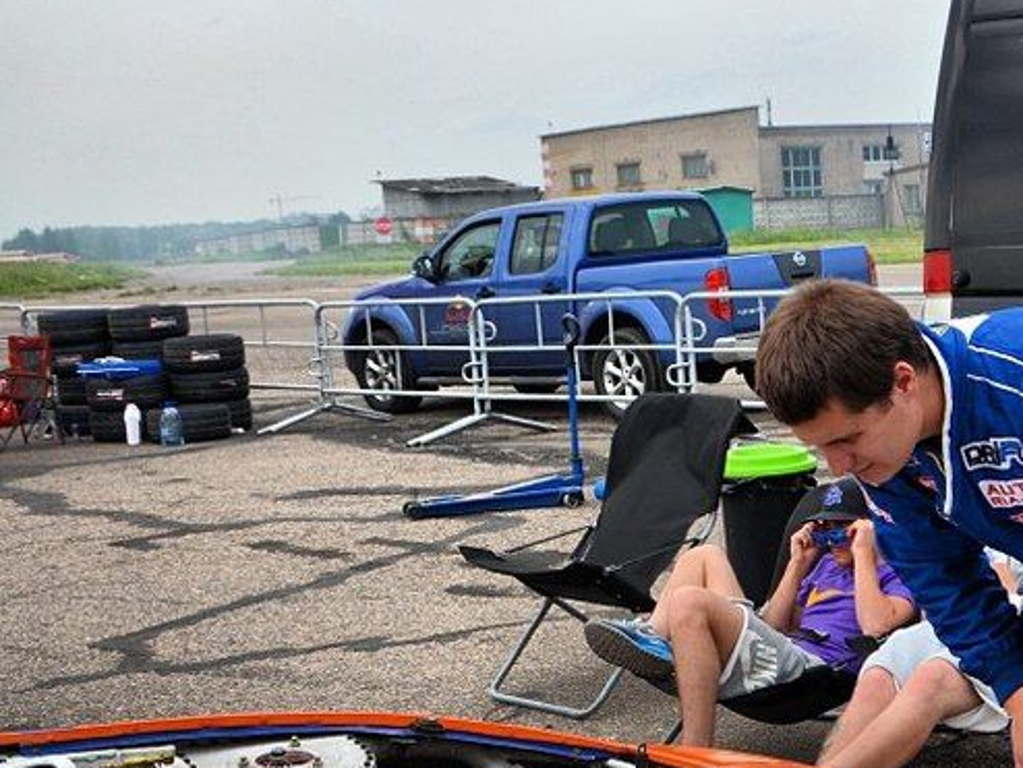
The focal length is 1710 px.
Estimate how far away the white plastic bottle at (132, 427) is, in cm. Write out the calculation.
Edges: (131, 402), (134, 447)
Real size ≈ 38.9 cm
Size in the image = √((134 - 131)² + (447 - 402)²) = 45 px
Depth = focal length × real size / size in the image = 1710 × 38.9 / 45 = 1478.2 cm
